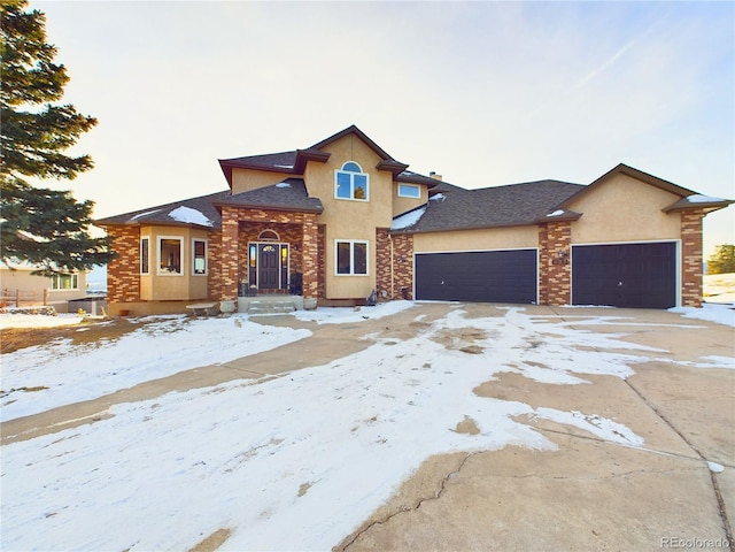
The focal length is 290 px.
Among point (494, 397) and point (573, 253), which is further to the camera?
point (573, 253)

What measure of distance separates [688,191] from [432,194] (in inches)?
418

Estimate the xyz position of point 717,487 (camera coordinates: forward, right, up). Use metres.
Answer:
(2.05, 2.46, -1.48)

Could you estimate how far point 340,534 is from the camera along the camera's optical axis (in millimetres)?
1689

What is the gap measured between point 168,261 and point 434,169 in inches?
664

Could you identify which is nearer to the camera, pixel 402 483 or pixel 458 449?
pixel 402 483

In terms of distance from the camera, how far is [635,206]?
1112cm

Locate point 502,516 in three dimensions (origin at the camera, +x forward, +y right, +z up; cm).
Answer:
(181, 84, -149)

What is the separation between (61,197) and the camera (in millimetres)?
8219

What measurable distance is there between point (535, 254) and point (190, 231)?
14.9 m

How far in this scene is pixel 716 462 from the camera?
91.7 inches

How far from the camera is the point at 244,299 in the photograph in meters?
10.9

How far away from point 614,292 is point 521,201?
5500mm

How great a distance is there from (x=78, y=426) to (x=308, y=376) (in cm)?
257

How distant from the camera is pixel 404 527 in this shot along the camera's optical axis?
174cm

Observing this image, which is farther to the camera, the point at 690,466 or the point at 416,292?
the point at 416,292

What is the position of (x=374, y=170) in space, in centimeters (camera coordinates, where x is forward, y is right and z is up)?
(1380, 35, 496)

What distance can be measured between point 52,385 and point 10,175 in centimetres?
785

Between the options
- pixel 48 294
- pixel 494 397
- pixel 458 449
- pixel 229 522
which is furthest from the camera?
pixel 48 294

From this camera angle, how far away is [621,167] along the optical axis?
1107 cm

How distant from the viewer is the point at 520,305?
40.9 ft

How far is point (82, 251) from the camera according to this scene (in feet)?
27.8

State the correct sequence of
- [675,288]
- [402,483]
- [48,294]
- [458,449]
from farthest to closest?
[48,294]
[675,288]
[458,449]
[402,483]
